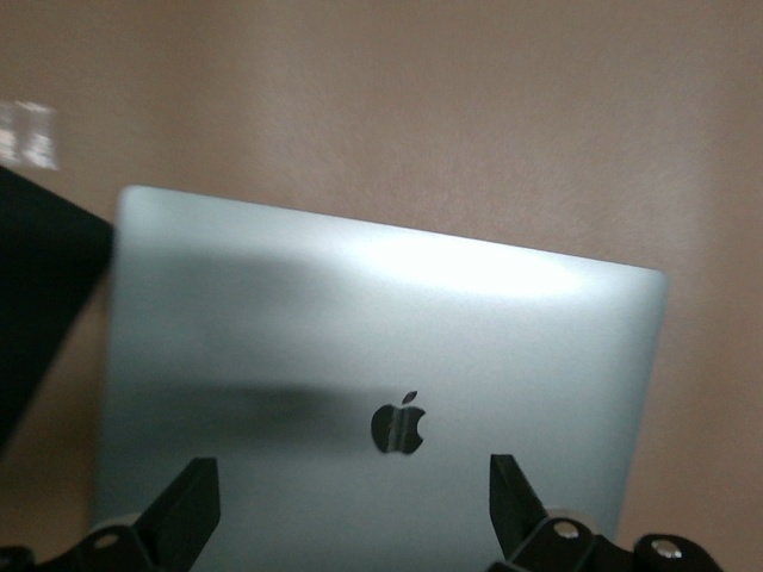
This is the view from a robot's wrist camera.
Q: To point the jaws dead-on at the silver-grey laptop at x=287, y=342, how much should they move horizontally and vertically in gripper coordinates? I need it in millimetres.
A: Left by 41 mm, up by 28 mm
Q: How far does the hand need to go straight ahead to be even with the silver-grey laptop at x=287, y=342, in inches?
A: About 3.3 in
